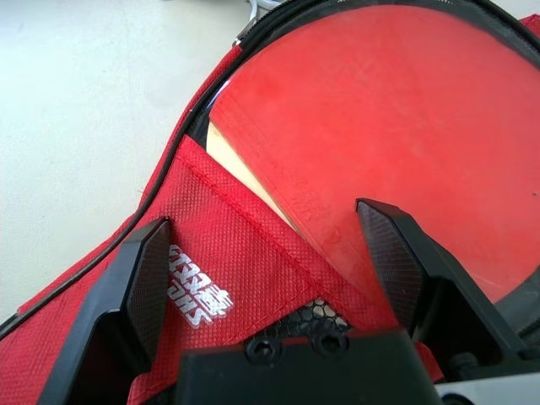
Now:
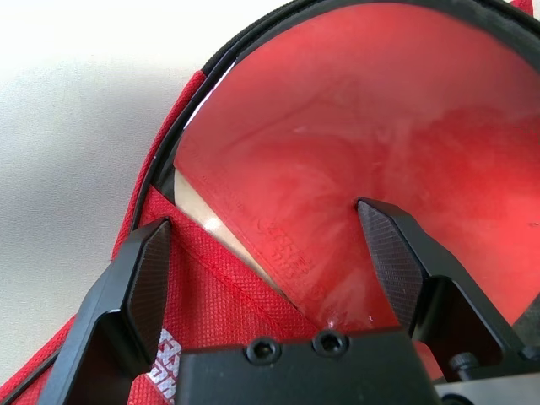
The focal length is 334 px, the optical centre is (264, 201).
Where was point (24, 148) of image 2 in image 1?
[70, 103]
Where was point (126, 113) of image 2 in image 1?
[166, 83]
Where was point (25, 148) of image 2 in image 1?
[70, 103]
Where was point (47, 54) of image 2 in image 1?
[103, 30]
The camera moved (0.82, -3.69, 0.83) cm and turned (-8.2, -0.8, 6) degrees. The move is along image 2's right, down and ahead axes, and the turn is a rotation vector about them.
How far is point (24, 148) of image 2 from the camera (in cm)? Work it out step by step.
Same point in image 1: (70, 103)
Lens distortion: small
Without the rotation = (70, 103) rotated by (8.2, 0.8, -6) degrees = (55, 72)
Disparity in y = 72 - 148 = -76 px
Pixels from centre = 72 - 201 = -129 px
Depth = (focal length * move down - pixels from centre * move ahead) / disparity = (334 * (-3.69) - (-129) * 0.83) / (-76) = (-1232.46 - (-107.07)) / (-76) = -1125.39 / (-76) = 14.8 cm
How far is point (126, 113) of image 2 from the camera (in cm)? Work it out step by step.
Same point in image 1: (166, 83)
Lens distortion: small
Without the rotation = (166, 83) rotated by (8.2, 0.8, -6) degrees = (150, 38)
Disparity in y = 38 - 113 = -75 px
Pixels from centre = 38 - 201 = -163 px
Depth = (focal length * move down - pixels from centre * move ahead) / disparity = (334 * (-3.69) - (-163) * 0.83) / (-75) = (-1232.46 - (-135.29)) / (-75) = -1097.17 / (-75) = 14.6 cm
